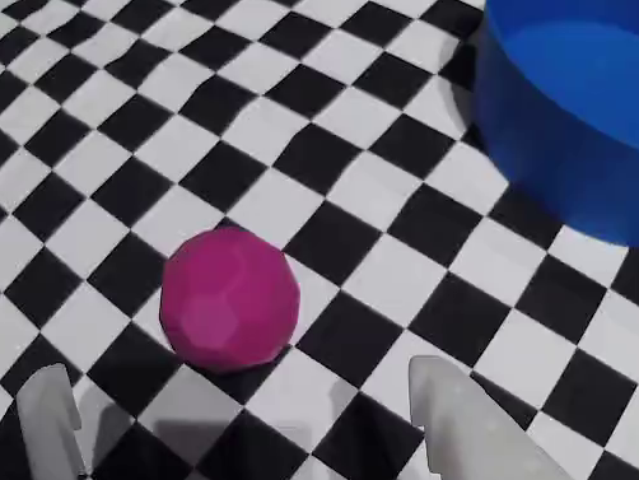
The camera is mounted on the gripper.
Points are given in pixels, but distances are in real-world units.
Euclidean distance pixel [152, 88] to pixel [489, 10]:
11 centimeters
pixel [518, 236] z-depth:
19 centimeters
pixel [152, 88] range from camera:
23 centimeters
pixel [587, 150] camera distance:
16 centimeters
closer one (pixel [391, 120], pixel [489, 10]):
Pixel [489, 10]
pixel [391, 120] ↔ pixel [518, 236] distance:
5 centimeters
